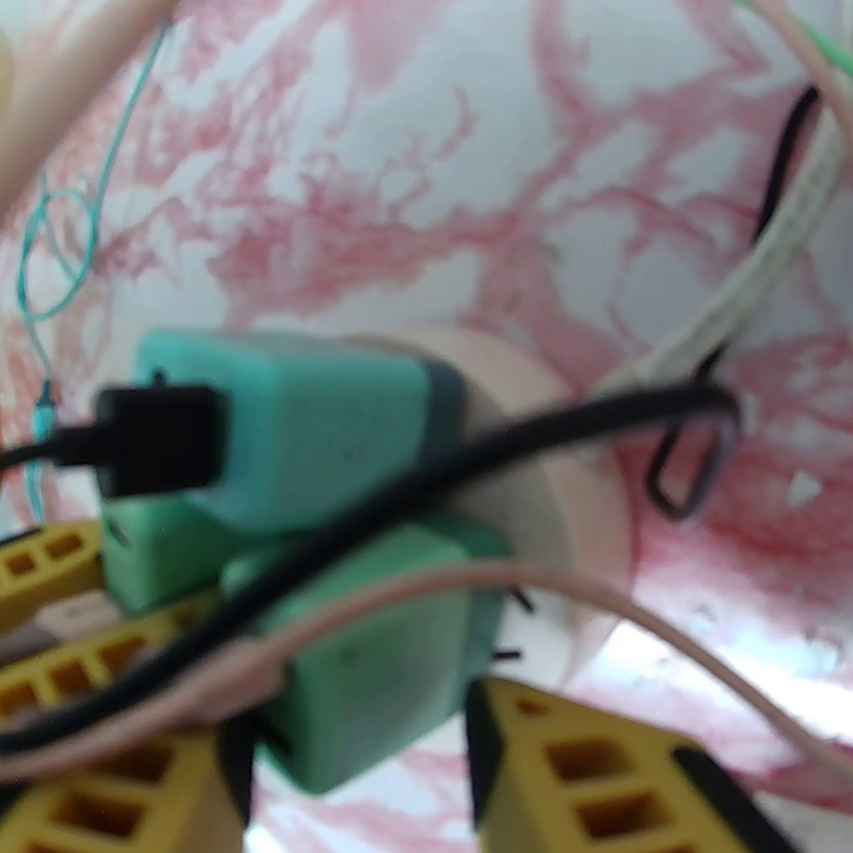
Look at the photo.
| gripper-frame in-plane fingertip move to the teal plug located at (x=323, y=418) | left by 1 centimeter, up by 4 centimeters |
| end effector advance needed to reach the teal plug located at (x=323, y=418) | 2 centimeters |
